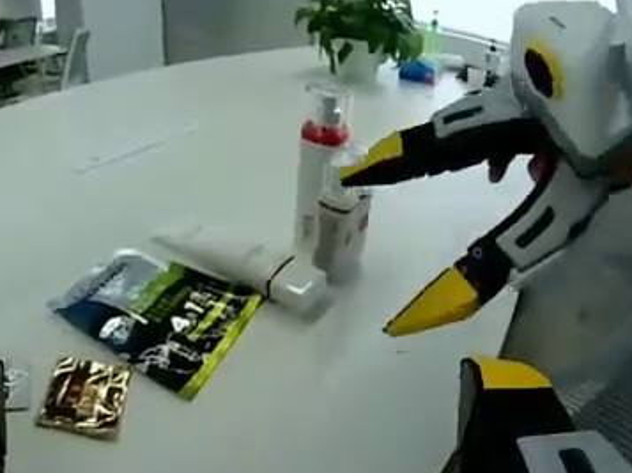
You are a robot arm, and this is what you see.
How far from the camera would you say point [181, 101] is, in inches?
30.6 inches

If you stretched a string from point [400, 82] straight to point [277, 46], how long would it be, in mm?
2067 millimeters

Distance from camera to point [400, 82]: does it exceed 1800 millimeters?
No

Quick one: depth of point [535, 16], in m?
0.132 meters

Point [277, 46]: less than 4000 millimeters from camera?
Yes

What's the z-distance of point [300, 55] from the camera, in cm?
141.5 centimeters

